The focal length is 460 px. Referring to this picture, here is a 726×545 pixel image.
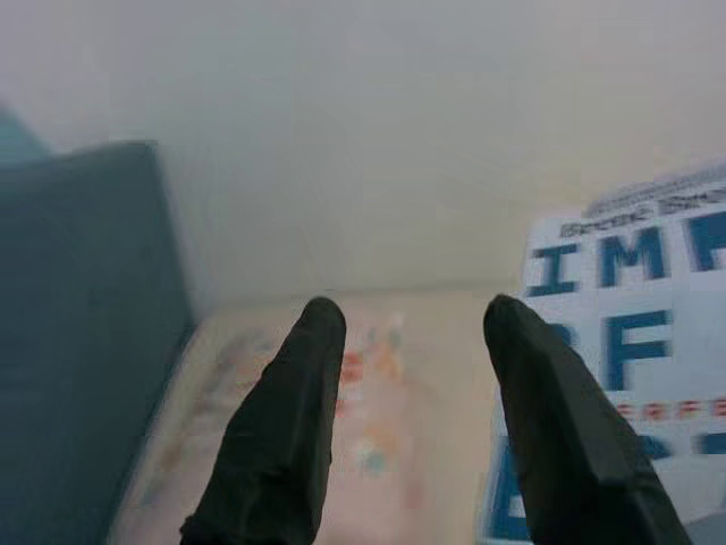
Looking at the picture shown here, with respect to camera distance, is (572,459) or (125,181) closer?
(572,459)

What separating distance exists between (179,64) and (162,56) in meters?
0.032

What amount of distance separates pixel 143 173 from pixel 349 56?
0.463 meters

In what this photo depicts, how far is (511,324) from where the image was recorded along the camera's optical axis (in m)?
0.089

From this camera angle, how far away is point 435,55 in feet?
2.930

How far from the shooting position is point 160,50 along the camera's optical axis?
0.858 m

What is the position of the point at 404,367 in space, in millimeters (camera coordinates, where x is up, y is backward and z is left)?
(-187, -918, -76)

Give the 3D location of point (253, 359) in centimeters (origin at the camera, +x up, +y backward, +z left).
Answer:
(-14.0, -75.2, 18.1)

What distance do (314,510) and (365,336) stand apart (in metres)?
0.779

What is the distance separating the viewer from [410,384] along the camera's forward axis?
87.6cm

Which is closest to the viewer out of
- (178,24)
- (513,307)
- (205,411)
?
(513,307)

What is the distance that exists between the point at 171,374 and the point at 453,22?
878 millimetres

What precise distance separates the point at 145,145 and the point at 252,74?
257 mm

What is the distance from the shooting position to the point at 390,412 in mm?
746

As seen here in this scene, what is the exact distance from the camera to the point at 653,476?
0.199 ft

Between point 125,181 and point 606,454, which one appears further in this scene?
point 125,181

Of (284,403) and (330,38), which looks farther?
(330,38)

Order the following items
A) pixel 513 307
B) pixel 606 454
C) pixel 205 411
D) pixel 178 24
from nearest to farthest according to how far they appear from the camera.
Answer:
pixel 606 454 → pixel 513 307 → pixel 205 411 → pixel 178 24

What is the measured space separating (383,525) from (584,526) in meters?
0.537

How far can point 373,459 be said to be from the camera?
60.0cm

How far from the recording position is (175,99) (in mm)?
895

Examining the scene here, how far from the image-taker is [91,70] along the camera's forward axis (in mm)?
848

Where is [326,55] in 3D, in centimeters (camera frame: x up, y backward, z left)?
(41.2, -88.1, 7.5)
